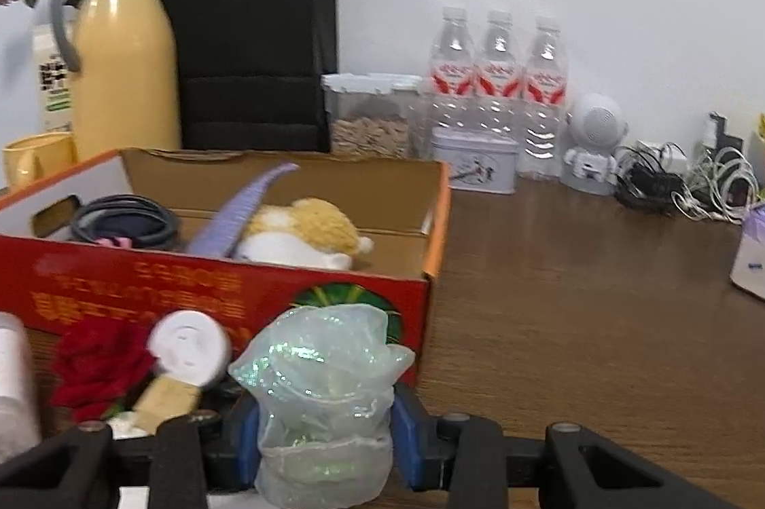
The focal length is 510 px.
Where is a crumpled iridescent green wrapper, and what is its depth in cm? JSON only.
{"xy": [325, 396], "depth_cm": 12.5}
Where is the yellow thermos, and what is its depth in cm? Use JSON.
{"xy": [124, 69], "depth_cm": 50.8}
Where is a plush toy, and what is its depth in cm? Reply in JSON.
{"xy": [307, 230], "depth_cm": 32.7}
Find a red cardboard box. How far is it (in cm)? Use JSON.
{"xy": [191, 291], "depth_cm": 24.4}
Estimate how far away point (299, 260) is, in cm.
28.3
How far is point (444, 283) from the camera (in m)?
0.367
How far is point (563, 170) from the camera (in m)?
0.638
